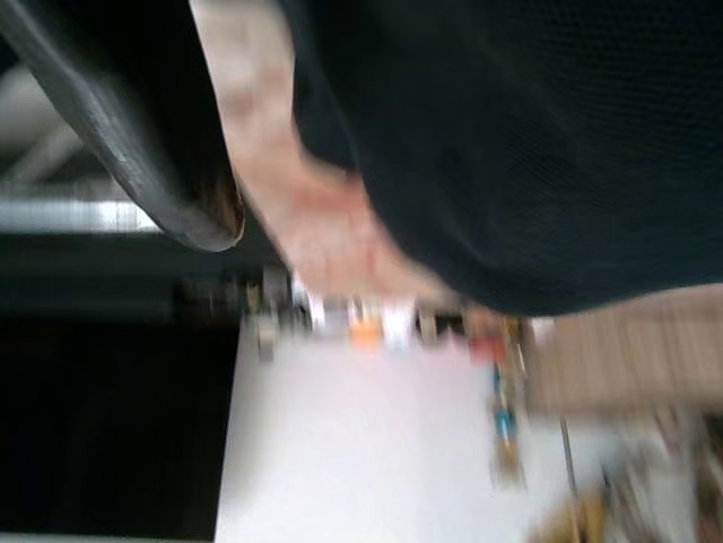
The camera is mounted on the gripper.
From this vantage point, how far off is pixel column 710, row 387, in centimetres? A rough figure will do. The depth of pixel column 710, row 387 is 80 centimetres.
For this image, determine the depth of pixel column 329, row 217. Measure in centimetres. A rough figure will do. The distance between the lens and pixel column 329, row 217 is 42 centimetres.
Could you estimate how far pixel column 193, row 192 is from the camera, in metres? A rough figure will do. The camera is separated from pixel column 193, row 192 by 0.07 metres.
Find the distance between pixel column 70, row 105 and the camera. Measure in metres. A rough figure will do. Pixel column 70, row 105 has a depth from the camera of 0.06 metres.
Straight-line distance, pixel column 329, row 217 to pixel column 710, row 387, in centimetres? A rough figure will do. Going straight from pixel column 329, row 217 to pixel column 710, row 387 covers 80 centimetres.
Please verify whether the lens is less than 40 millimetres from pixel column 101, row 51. no
